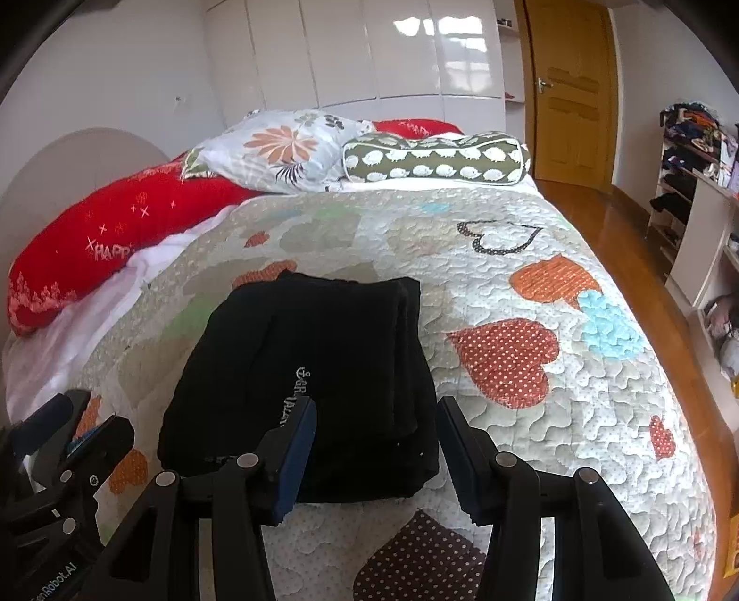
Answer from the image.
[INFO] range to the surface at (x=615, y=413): 0.152 m
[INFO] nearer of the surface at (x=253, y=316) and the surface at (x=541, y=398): the surface at (x=541, y=398)
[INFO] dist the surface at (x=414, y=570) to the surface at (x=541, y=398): 0.146 m
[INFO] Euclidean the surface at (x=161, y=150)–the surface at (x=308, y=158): 1.557 m
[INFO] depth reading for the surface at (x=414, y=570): 0.107 m
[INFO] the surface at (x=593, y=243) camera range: 1.297 m
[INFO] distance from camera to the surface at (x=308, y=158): 0.650 m
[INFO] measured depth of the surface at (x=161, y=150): 1.371 m
